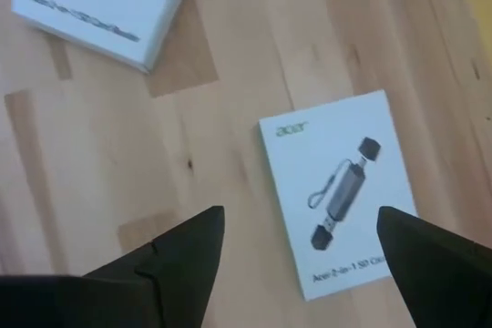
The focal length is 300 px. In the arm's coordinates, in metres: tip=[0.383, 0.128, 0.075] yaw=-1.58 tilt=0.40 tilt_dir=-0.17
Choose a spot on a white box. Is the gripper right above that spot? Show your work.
White box: at (120, 27)
Where the gripper would land: (284, 199)
Error right in the image ≈ -0.100 m
Error up in the image ≈ 0.105 m
Image right, in the arm's axes = (cos(yaw), sin(yaw)) = (cos(-1.58), sin(-1.58)) = (-0.009, -1.000)
Image up, in the arm's axes = (-sin(yaw), cos(yaw)) = (1.000, -0.009)
Move = error right × image right + error up × image up = -0.100 × (-0.009, -1.000) + 0.105 × (1.000, -0.009) = (0.106, 0.099) m
New position = tip + move = (0.383, 0.128) + (0.106, 0.099) = (0.489, 0.227) m
Length of the move = √(0.106² + 0.099²) = 0.145 m
Lined up (within 0.02 m)? 0.145 ≥ 0.02, so no
